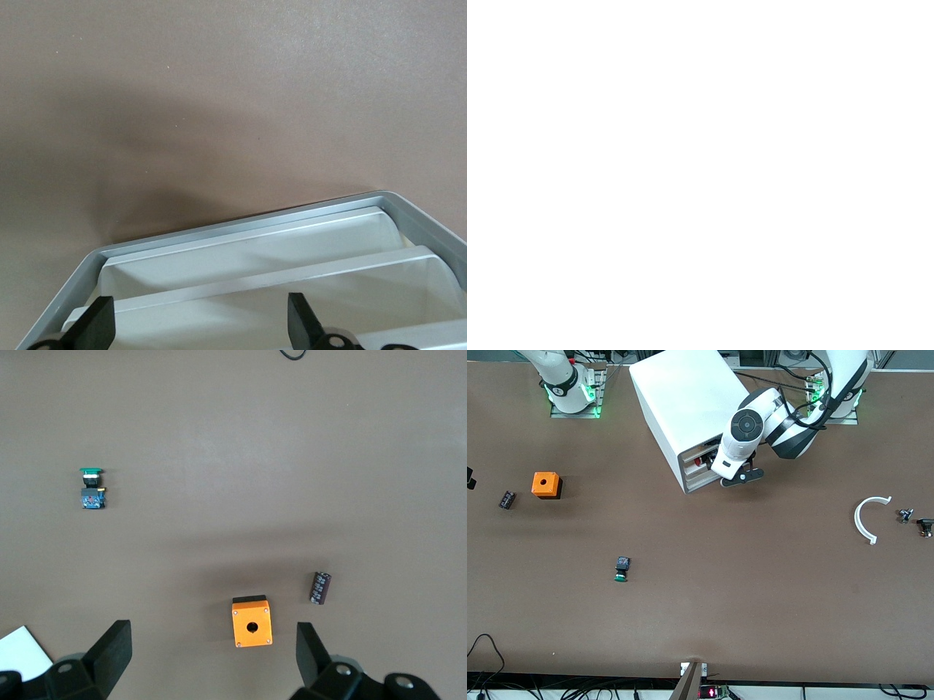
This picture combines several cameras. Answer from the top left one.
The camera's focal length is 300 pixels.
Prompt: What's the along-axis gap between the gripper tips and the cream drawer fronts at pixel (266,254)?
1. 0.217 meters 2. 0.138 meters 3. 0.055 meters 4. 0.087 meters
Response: 4.

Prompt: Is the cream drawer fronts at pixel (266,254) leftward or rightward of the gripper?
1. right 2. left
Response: 1.

